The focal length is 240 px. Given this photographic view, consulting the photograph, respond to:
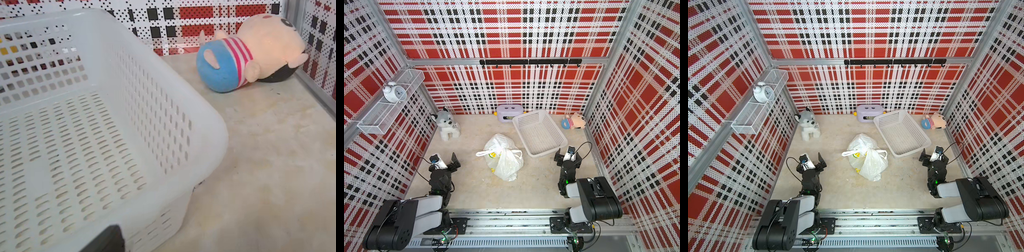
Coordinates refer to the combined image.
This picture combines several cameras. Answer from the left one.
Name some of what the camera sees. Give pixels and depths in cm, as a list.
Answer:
- pig plush [248,55]: 32.8 cm
- white lattice basket [211,126]: 15.8 cm

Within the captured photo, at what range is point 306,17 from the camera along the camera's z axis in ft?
1.387

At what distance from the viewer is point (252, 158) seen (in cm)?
26.7

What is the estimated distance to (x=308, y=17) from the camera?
16.38 inches

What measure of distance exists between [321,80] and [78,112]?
0.418 metres

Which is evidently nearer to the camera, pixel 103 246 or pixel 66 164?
pixel 103 246

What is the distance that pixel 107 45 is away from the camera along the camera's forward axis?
0.367 m

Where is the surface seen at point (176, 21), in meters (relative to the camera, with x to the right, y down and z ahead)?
(0.021, -0.202, 0.495)

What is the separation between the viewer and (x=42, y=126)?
367 millimetres

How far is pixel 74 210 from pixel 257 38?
29.4 cm

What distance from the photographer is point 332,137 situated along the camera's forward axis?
0.868 ft

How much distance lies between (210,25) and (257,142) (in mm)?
305

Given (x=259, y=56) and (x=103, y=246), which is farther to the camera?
(x=259, y=56)

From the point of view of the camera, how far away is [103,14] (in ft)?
1.198

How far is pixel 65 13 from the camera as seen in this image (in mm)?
384

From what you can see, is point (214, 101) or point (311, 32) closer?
point (214, 101)

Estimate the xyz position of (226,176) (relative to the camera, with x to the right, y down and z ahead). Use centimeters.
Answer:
(6.5, 5.2, 25.6)

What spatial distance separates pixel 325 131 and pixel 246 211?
0.155 meters
